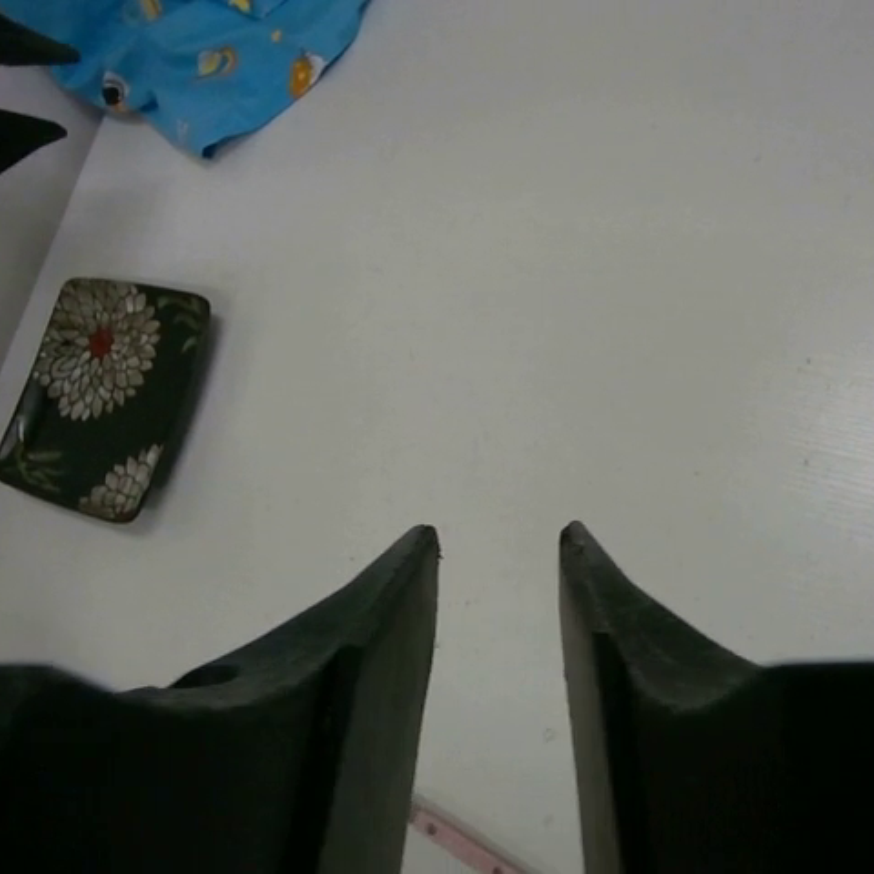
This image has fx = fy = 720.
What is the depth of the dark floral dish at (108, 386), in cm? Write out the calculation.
Real span ≈ 19.2 cm
Opposite edges: (63, 505), (148, 286)
Apparent span = √((148 - 63)² + (505 - 286)²) = 235 px
Distance from the camera = focal length × real span / apparent span = 720 × 19.2 / 235 = 58.8 cm
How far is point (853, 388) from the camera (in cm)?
39.2
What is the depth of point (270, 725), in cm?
5.8
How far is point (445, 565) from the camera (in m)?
0.459
